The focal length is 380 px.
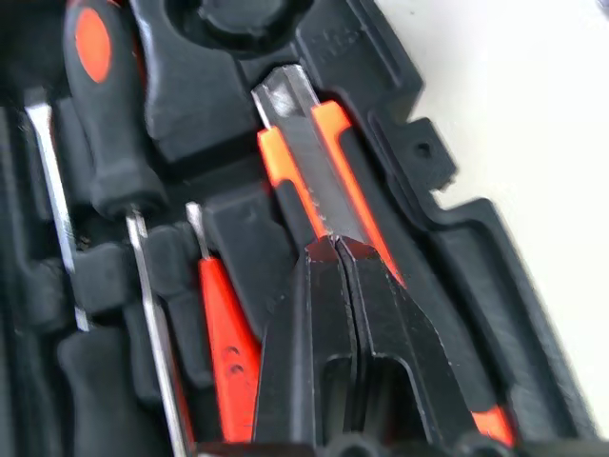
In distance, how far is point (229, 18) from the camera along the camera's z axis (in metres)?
0.139

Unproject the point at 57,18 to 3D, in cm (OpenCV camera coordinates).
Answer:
(-9.8, -8.4, 14.7)

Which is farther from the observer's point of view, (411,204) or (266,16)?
(266,16)

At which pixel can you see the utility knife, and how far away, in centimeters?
[309, 176], 11.3 centimeters

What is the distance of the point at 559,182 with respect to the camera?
0.401 ft

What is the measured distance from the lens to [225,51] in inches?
5.28

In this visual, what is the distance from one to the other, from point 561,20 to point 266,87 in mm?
113

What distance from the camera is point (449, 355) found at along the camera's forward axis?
9.6 centimetres

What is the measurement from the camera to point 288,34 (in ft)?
0.440

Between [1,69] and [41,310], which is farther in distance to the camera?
[1,69]

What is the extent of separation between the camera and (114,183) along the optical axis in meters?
0.116

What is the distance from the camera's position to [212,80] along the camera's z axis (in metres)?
0.126

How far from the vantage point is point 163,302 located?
4.29 inches

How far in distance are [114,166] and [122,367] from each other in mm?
61

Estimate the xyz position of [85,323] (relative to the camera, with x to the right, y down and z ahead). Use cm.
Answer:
(-6.4, 2.7, 10.9)

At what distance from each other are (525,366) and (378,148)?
0.227 feet

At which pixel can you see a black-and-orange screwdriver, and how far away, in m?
[109, 124], 0.123 m

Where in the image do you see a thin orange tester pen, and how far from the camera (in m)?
[222,327], 0.103 m

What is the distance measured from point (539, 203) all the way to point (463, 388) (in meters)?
0.067
